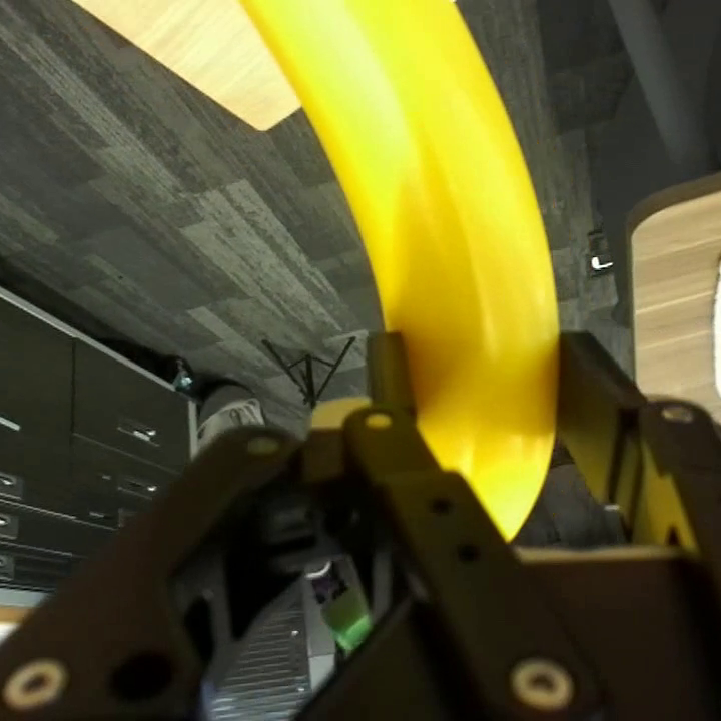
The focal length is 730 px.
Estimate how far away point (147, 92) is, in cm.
148.2
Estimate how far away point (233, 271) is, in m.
2.121
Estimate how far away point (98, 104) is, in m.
1.494
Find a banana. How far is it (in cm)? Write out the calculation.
Location: (427, 201)
Edges: (373, 270), (537, 203)
Apparent size = √((537 - 373)² + (270 - 203)²) = 177 px
True size ≈ 3.5 cm
Distance = focal length · true size / apparent size = 730 · 3.5 / 177 = 14.4 cm
